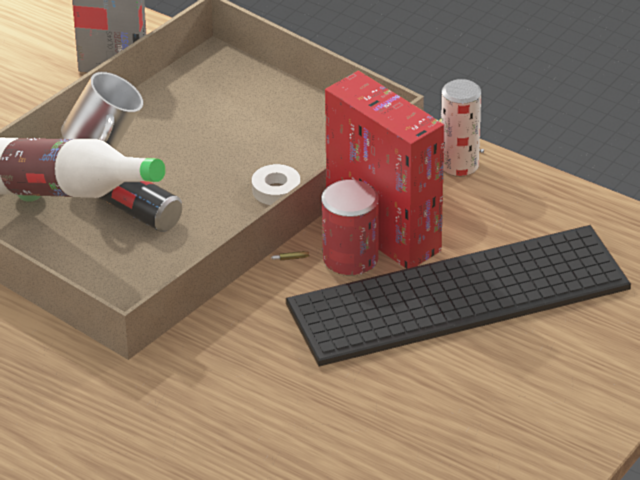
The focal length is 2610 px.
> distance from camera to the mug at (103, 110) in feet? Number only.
11.5
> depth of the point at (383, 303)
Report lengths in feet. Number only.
11.1
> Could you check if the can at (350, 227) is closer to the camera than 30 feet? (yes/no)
Yes
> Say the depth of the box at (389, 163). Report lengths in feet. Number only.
11.1
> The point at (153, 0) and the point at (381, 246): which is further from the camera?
point at (153, 0)
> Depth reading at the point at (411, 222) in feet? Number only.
11.2
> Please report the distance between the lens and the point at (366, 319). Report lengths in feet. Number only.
11.1
